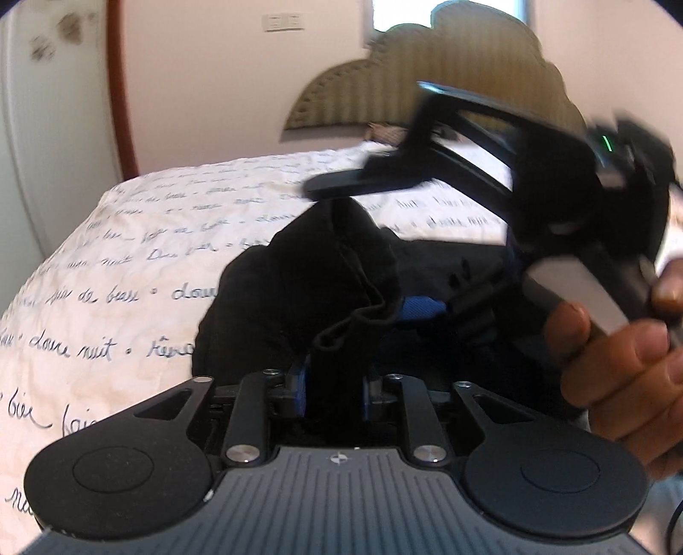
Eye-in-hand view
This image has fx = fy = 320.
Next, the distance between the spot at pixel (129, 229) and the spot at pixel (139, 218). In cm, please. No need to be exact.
3 cm
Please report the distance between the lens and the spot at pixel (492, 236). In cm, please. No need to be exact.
32 cm
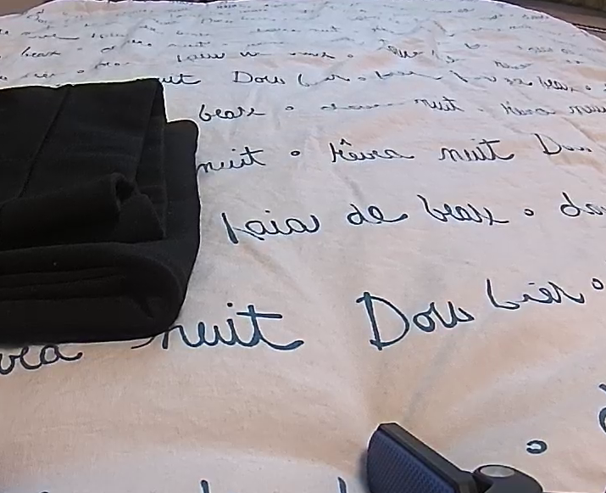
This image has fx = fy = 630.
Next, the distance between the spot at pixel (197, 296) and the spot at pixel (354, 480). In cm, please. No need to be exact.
8 cm
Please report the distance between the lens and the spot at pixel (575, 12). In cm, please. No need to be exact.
172 cm
